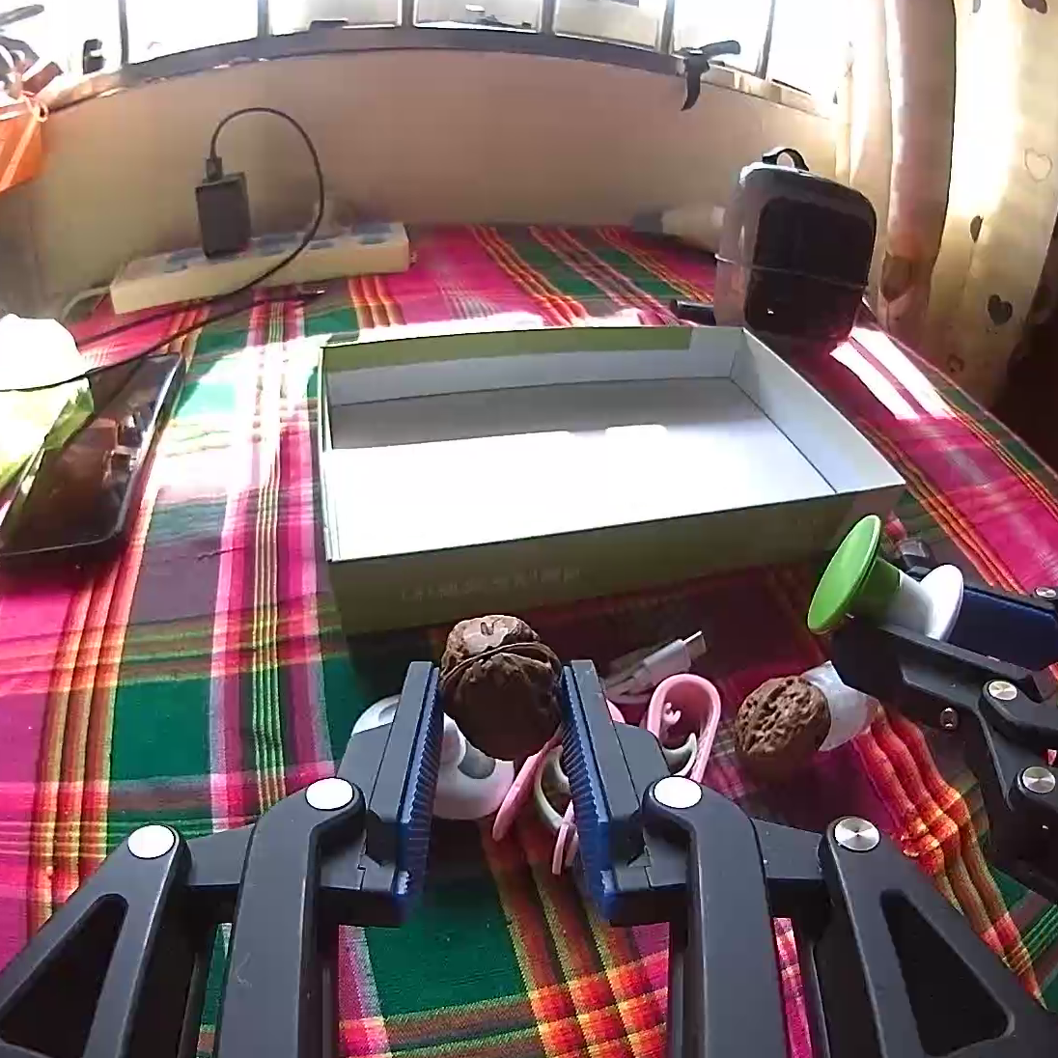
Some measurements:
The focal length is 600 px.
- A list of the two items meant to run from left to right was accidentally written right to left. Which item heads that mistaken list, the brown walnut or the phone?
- the brown walnut
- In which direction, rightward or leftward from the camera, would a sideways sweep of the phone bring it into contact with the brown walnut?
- rightward
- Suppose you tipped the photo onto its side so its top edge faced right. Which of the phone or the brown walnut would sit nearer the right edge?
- the phone
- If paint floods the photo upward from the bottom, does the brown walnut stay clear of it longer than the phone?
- no
